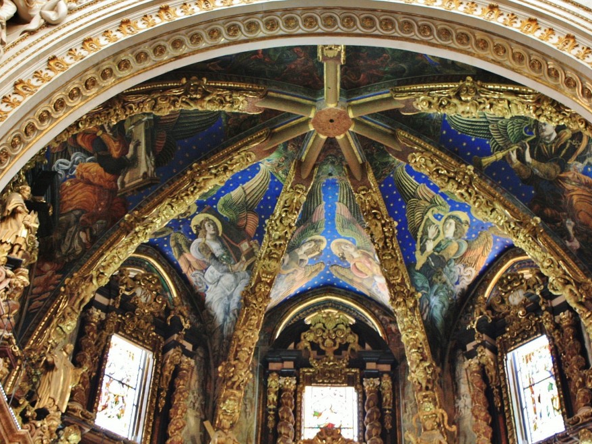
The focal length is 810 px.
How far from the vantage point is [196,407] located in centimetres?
1380

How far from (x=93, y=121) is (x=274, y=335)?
656 centimetres

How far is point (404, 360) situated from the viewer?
48.8 feet

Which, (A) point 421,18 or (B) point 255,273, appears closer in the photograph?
(A) point 421,18

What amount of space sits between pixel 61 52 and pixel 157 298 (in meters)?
6.10

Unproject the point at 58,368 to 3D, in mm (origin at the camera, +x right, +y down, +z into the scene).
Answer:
(-3314, 2043, 11323)

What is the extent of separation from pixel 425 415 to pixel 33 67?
25.3ft

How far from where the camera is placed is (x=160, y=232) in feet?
46.2

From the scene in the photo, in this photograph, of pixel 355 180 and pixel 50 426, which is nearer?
pixel 50 426

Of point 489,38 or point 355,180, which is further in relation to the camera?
point 355,180

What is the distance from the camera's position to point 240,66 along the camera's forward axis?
11880 mm

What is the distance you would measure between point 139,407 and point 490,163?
6.90 m

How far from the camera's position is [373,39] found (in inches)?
402

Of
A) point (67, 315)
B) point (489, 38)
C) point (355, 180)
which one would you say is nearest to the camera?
point (489, 38)

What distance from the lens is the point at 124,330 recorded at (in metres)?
13.5

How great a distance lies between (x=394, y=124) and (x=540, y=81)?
3.87 m

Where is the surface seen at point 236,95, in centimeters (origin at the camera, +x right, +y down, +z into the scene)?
(-86, -184, 1171)

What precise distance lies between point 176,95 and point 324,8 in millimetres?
2486

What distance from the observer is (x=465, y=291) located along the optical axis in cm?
1457

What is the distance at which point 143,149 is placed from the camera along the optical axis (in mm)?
12559

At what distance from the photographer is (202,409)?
45.7 ft

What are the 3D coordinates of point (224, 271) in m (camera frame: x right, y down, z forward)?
(-1.30, 0.90, 14.71)

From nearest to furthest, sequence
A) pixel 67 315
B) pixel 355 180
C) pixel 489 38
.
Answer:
pixel 489 38, pixel 67 315, pixel 355 180
